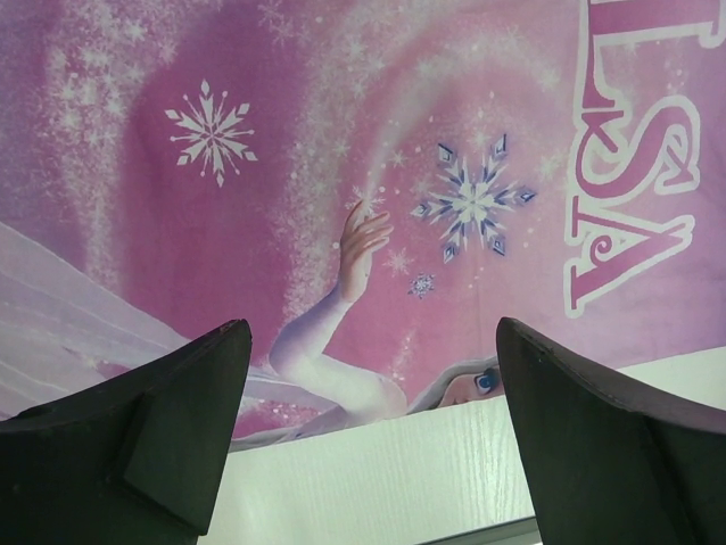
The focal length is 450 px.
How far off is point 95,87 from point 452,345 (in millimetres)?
216

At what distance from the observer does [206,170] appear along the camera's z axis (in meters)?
0.204

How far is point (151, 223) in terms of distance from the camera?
21.0cm

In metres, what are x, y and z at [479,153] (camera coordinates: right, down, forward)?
(0.058, -0.059, 0.219)

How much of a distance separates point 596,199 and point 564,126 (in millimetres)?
47

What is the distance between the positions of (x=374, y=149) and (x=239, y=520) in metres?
0.243

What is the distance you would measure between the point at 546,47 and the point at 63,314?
10.49 inches

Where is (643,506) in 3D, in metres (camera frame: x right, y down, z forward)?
(0.043, 0.036, 0.067)

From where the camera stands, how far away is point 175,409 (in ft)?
0.313

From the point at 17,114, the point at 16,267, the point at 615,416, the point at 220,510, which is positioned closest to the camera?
the point at 615,416

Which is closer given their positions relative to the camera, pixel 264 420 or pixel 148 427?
pixel 148 427

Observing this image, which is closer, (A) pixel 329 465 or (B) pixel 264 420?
(B) pixel 264 420

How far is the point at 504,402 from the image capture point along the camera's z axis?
280mm

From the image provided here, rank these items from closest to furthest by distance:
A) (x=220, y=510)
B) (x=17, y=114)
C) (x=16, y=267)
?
(x=17, y=114)
(x=16, y=267)
(x=220, y=510)

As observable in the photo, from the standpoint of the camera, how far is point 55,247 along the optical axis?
20.7 cm

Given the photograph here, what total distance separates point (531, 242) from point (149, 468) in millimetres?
215

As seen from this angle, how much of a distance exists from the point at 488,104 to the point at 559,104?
0.037 metres

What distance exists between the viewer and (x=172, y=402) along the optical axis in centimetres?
9.4

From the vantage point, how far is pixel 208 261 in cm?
21.9

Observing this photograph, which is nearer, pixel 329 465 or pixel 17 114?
pixel 17 114

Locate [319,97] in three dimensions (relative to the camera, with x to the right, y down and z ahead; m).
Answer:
(-0.019, -0.078, 0.197)

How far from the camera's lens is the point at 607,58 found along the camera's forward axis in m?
0.212

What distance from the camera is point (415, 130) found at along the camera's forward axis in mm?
209
